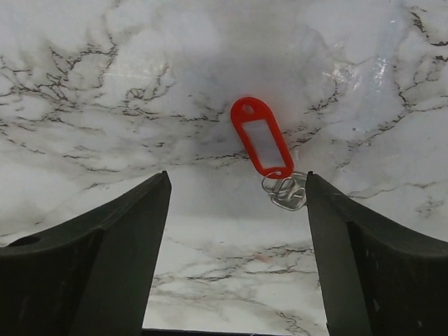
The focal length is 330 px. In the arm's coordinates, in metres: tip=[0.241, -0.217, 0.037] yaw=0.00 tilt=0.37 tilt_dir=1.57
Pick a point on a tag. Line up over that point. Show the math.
Tag: at (253, 120)
Spot straight below the gripper: (239, 153)
Error right in the picture ≈ 0.007 m
Error up in the picture ≈ 0.020 m
Picture right, in the arm's axes = (cos(yaw), sin(yaw)) = (cos(0.00), sin(0.00)) = (1.000, 0.000)
Picture up, in the arm's axes = (-sin(yaw), cos(yaw)) = (0.000, 1.000)
Move = error right · picture right + error up · picture up = 0.007 · (1.000, 0.000) + 0.020 · (0.000, 1.000) = (0.007, 0.020) m
New position = tip + move = (0.241, -0.217) + (0.007, 0.020) = (0.248, -0.197) m
Distance to move = √(0.007² + 0.020²) = 0.021 m
Lined up already (within 0.02 m)? 0.021 ≥ 0.02, so no
